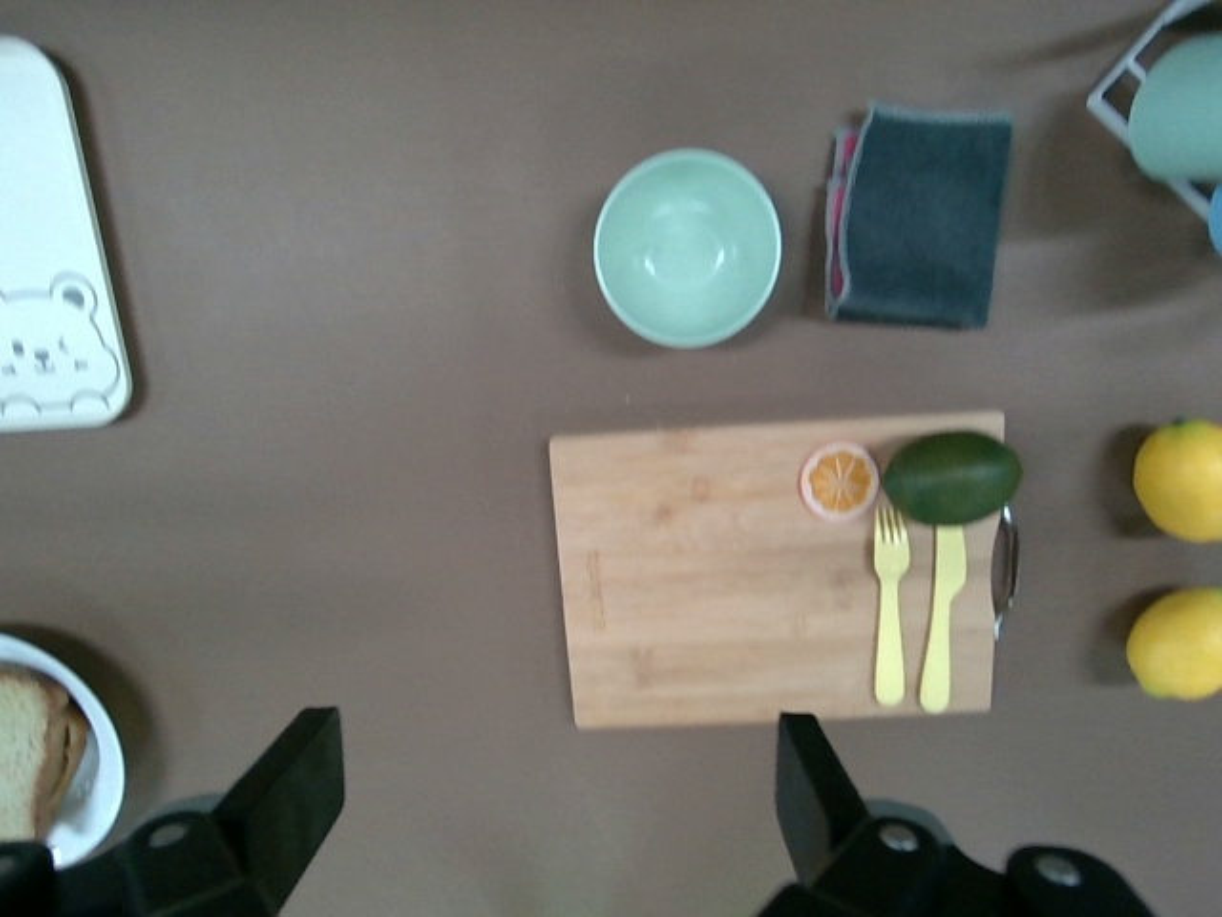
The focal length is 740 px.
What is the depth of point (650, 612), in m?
0.576
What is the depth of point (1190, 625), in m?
0.518
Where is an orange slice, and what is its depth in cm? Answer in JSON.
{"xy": [837, 482], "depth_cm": 54.2}
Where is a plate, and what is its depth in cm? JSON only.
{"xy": [86, 816], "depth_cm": 61.5}
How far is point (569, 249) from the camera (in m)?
0.533
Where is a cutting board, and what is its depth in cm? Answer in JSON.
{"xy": [718, 602], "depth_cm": 57.1}
